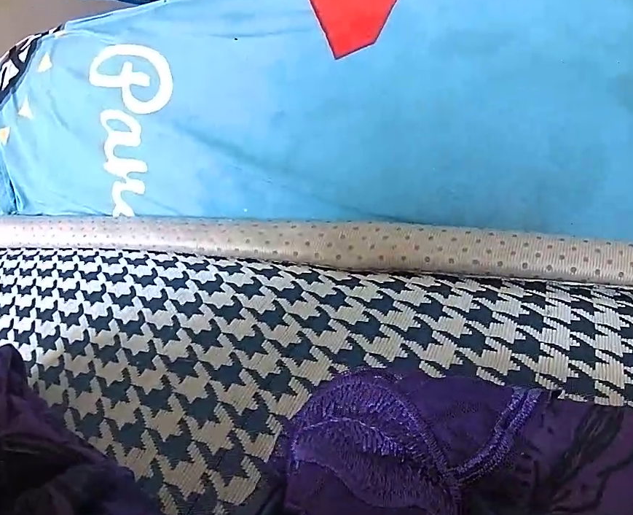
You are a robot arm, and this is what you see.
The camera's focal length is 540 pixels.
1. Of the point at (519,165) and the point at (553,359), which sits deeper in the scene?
the point at (519,165)
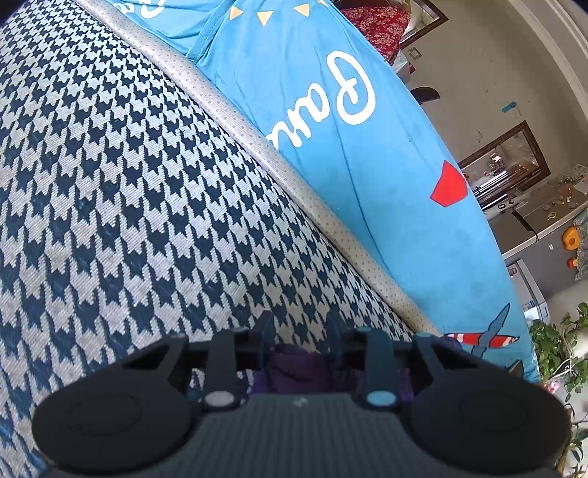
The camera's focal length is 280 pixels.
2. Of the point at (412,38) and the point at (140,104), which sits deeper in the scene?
the point at (412,38)
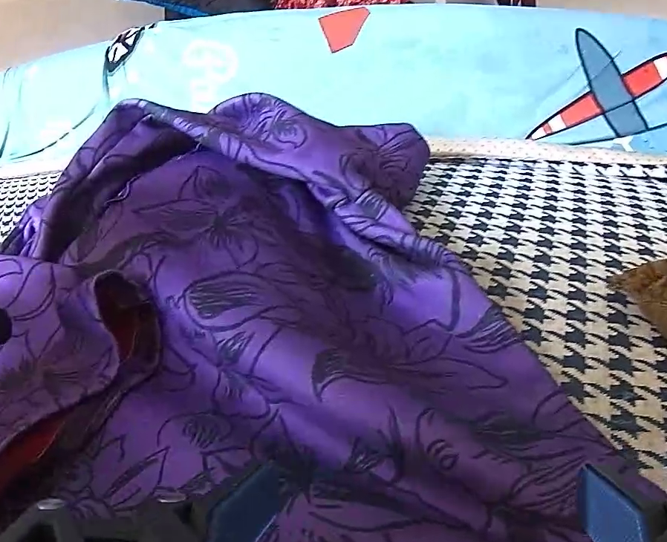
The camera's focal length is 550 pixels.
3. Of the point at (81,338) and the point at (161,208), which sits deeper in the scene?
the point at (161,208)
